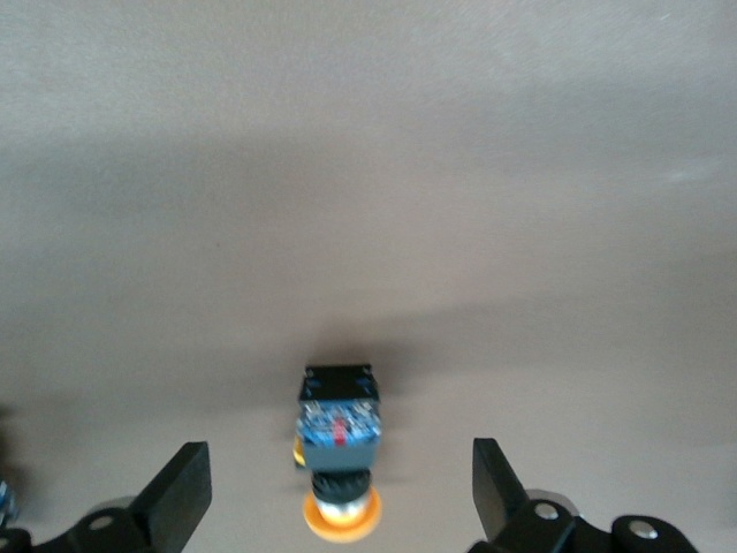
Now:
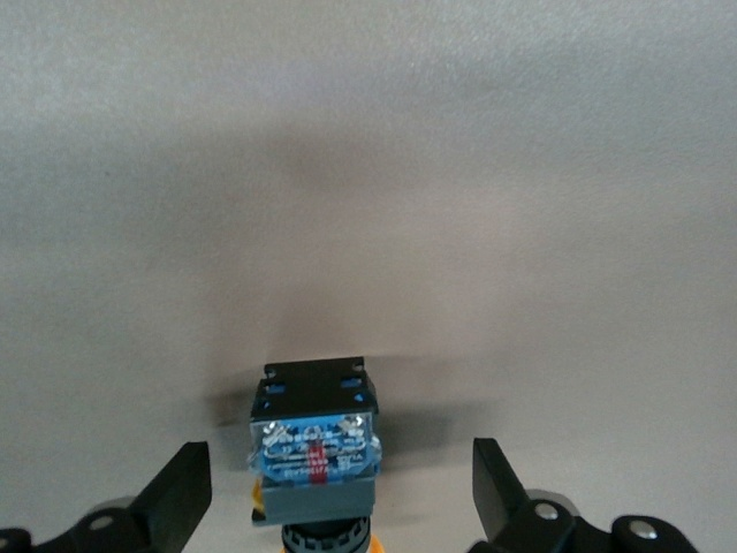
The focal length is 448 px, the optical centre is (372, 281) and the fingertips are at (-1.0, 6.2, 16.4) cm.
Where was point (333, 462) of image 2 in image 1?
[350, 432]
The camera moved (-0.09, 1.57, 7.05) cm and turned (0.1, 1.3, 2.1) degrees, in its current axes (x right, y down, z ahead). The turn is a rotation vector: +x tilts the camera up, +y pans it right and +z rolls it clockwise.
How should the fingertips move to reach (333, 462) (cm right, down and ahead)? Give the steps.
In image 1: (350, 432)
Lens distortion: small
Corrected for the turn = (350, 432) rotated by (-0.1, -1.3, -2.1) degrees = (345, 434)
Parallax in y = 434 - 462 = -28 px
Pixels from centre = 434 - 281 = 153 px
Depth = (focal length · move down - pixels from centre · move ahead) / parallax = (448 · 1.57 - 153 · 7.05) / (-28) = (703.36 - 1078.65) / (-28) = -375.29 / (-28) = 13.4 cm
Right of the camera = (x - centre x) · depth / focal length = (333 - 372) · 13.4 / 448 = -1.2 cm
Down from the camera = (y - centre y) · depth / focal length = (462 - 281) · 13.4 / 448 = 5.4 cm
From the fingertips = (right, down, depth) - fingertips = (-1.2, 5.4, 13.4) - (-1.0, 6.2, 16.4) = (-0.2, -0.8, -3.0) cm
Between the fingers? maybe
